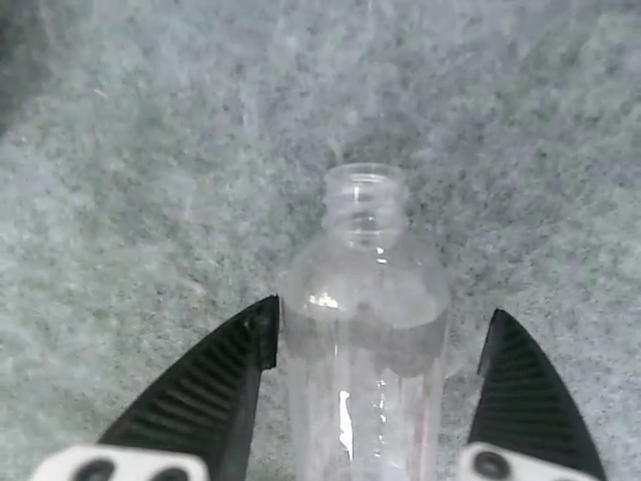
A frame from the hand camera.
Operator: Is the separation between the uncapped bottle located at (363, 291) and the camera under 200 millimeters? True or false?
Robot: True
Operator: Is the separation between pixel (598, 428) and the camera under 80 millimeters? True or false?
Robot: False
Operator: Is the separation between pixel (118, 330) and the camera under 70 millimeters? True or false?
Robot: False
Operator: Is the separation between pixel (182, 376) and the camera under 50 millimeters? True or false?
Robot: False
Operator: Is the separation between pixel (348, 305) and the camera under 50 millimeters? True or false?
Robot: False
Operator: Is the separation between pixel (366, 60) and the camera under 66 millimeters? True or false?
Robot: False
